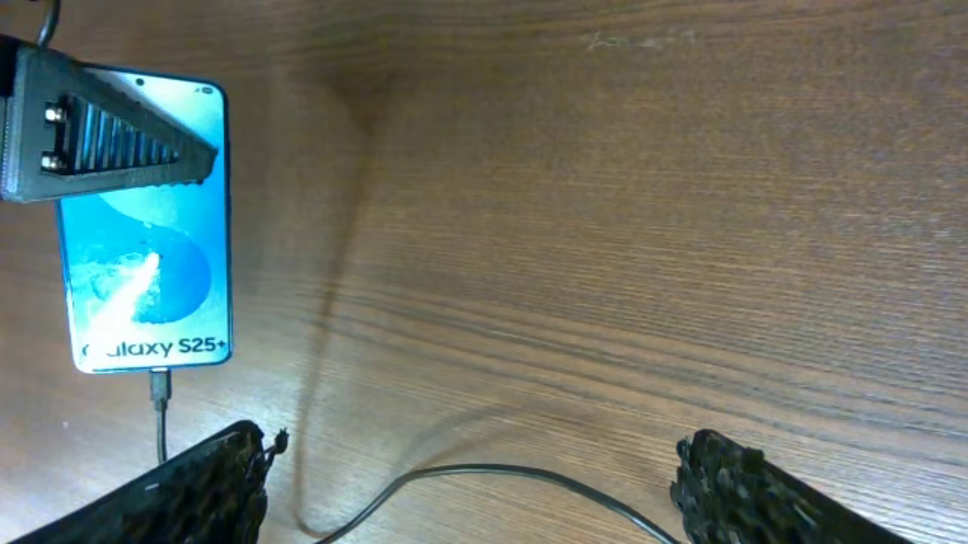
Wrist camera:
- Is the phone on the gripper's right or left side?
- Left.
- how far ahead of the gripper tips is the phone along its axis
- 16.5 cm.
